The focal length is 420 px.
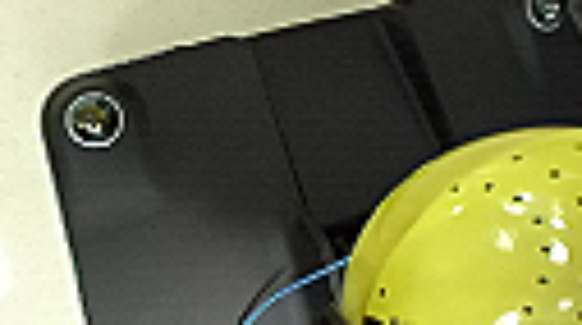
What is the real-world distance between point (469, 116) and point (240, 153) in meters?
0.270

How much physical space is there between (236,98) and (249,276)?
181mm

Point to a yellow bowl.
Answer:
(524,240)

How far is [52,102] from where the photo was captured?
0.391 m

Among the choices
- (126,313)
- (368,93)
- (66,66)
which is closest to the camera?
(126,313)

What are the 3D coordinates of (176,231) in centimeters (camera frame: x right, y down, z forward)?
(-11.2, 6.7, 40.4)

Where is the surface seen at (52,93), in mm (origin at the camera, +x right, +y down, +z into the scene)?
(-234, -68, 393)

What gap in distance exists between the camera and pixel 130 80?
1.357 feet

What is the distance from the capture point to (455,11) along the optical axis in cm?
50.9

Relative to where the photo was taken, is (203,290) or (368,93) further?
(368,93)

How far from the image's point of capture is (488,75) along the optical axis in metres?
0.505

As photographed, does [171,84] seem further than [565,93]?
No

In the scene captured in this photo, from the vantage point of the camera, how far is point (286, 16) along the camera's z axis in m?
0.754

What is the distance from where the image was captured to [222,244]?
1.336 ft

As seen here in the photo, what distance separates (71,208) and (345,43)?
0.361 meters

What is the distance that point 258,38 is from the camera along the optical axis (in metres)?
0.489

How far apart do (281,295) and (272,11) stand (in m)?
0.545

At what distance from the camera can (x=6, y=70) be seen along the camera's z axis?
0.638m
